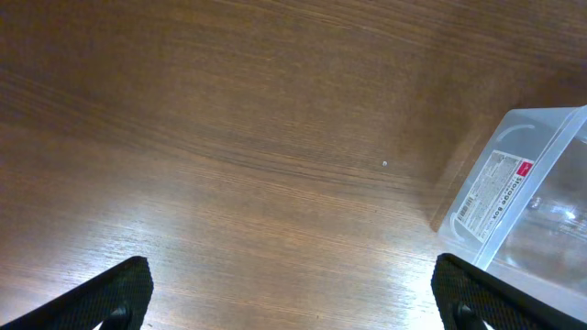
Question: Camera-to-point (352,264) range? Answer in a sentence.
Answer: Its depth is about 36.3 cm.

Question: Work out how far point (394,275) is from the camera's viewpoint. Tell me briefly.
Answer: Approximately 36.4 cm.

Question: Work out how far point (293,280) is from the camera's viewpoint. Answer in a sentence.
Answer: It's about 37.1 cm away.

Question: distance camera point (138,202)
Answer in a sentence.
Answer: It's 35.2 cm away.

Question: I need to know: is point (72,88) over 50 cm from the camera?
Answer: nope

Question: Where along the depth axis is point (524,167), counting from the camera? Tell me briefly.
Answer: 25.3 cm, roughly.

Question: Quick one: depth of point (414,308)? Tell me briefly.
Answer: Maybe 37.5 cm.

